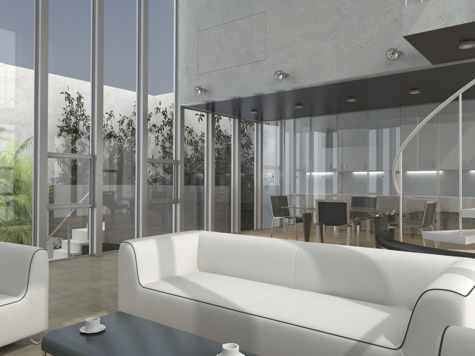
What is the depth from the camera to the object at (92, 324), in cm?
222.7
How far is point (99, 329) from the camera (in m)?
2.212
